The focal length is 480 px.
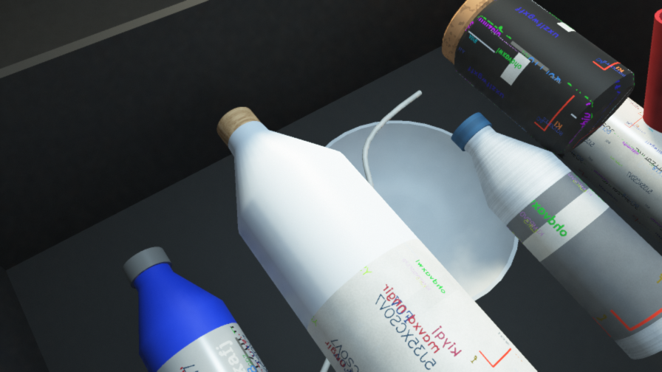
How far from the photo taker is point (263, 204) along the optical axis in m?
0.286

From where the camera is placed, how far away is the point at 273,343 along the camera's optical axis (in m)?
0.363

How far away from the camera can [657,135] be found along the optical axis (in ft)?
1.311

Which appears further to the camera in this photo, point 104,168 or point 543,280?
point 543,280

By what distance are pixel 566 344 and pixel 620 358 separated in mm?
42

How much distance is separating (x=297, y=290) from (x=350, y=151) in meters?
0.182

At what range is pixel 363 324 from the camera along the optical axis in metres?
0.249

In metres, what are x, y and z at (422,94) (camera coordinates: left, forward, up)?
(-0.097, 0.511, 0.097)

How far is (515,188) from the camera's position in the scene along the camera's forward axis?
13.27 inches

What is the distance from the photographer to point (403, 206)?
0.431 meters

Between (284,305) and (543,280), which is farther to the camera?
(543,280)

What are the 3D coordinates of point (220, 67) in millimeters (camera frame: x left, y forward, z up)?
(83, 365, 90)

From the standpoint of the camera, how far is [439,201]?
1.425 ft

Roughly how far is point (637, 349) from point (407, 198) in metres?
0.203

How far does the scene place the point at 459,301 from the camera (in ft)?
0.846

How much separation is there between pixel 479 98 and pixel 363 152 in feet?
0.621

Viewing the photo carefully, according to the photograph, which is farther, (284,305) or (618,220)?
(284,305)

